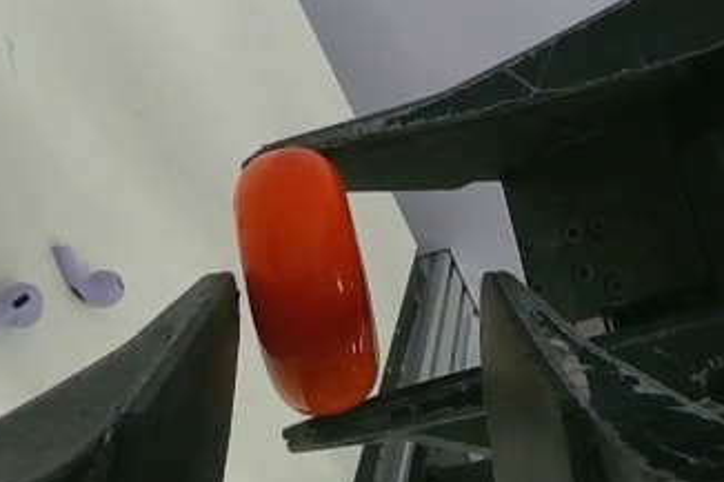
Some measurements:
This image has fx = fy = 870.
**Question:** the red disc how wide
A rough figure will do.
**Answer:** Roughly 0.02 m.

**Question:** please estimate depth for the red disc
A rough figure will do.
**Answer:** Roughly 0.14 m from the viewpoint.

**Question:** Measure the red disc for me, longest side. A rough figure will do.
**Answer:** I'd guess 0.05 m.

